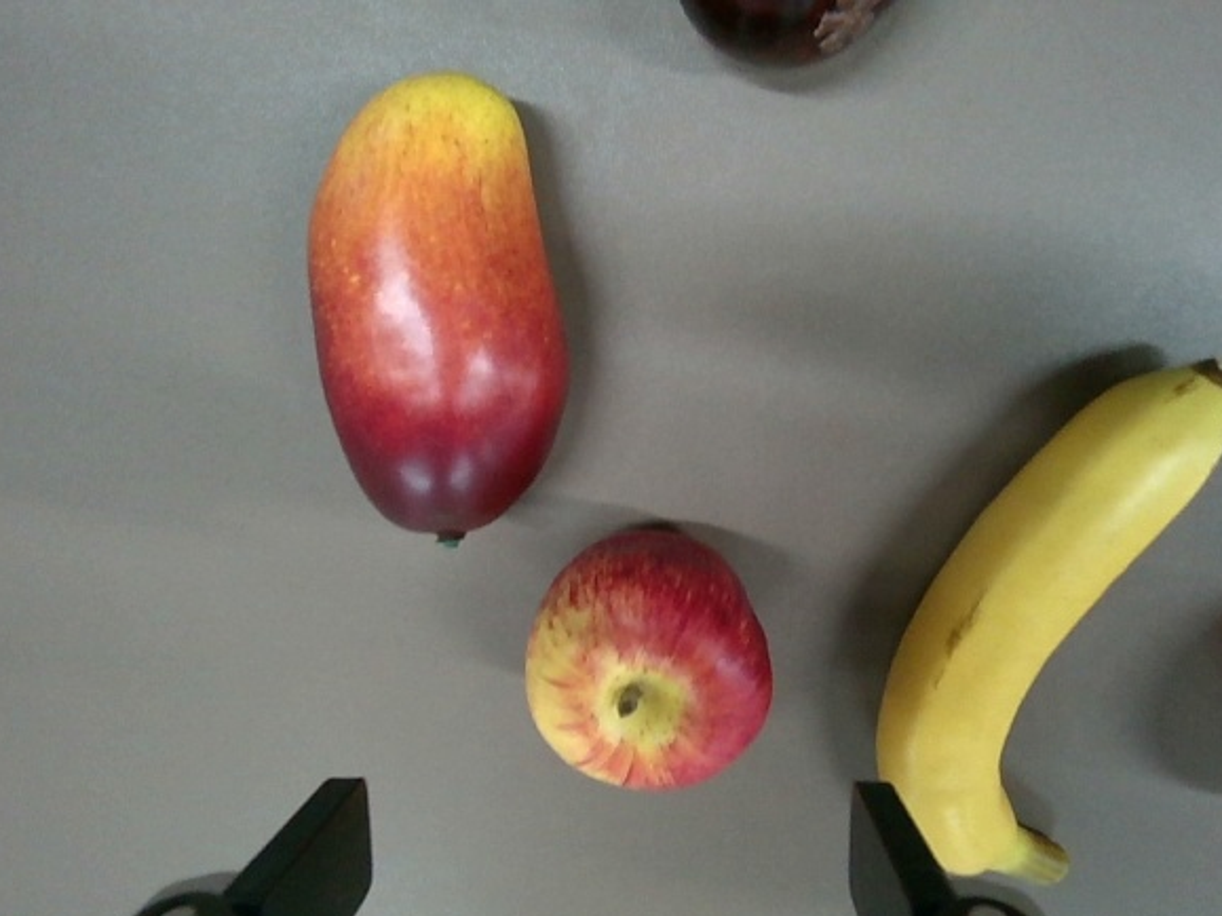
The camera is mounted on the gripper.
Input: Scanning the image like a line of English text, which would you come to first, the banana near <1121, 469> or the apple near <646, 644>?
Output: The apple
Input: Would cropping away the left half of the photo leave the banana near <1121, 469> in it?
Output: Yes
